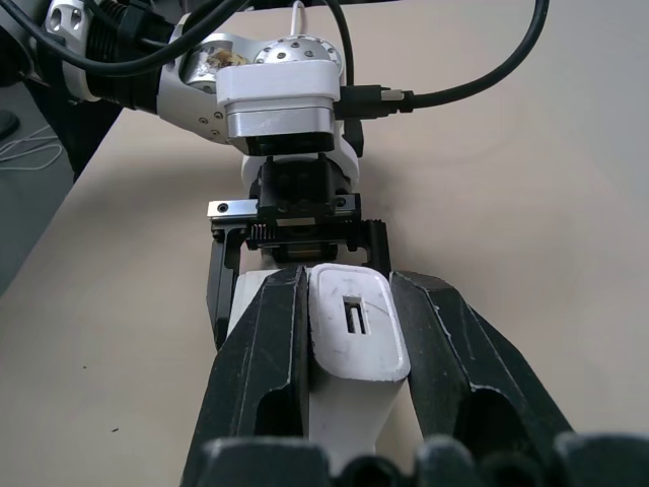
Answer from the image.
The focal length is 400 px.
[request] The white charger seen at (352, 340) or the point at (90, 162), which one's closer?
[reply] Between the white charger seen at (352, 340) and the point at (90, 162), the nearer to the camera turns out to be the white charger seen at (352, 340).
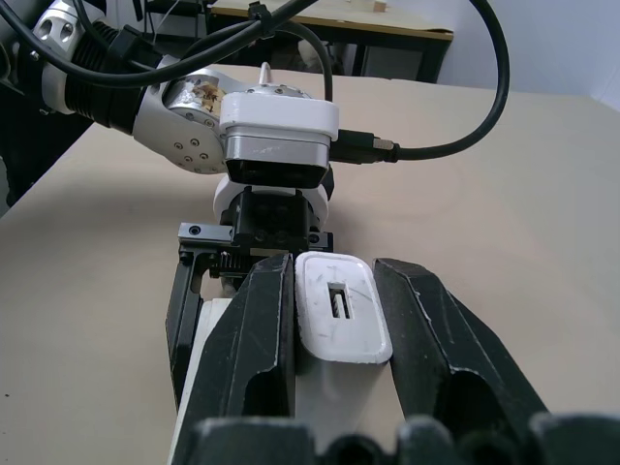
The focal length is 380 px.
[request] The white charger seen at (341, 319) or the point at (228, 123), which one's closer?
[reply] Between the white charger seen at (341, 319) and the point at (228, 123), the nearer to the camera turns out to be the white charger seen at (341, 319).
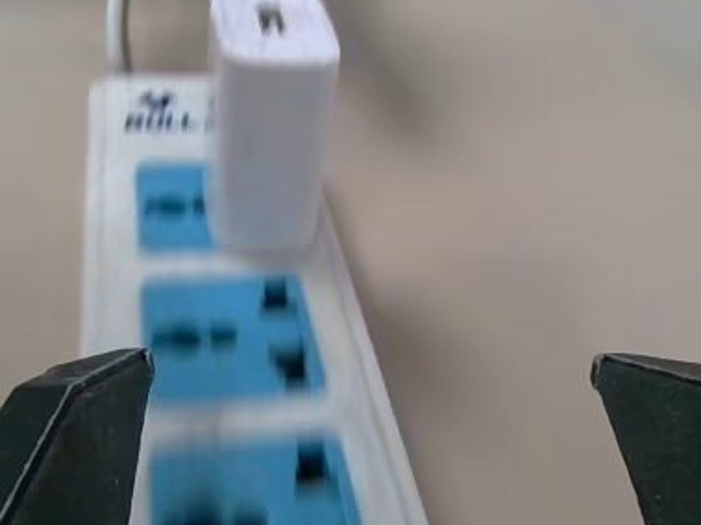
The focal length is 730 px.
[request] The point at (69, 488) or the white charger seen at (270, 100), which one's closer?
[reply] Between the point at (69, 488) and the white charger seen at (270, 100), the nearer to the camera turns out to be the point at (69, 488).
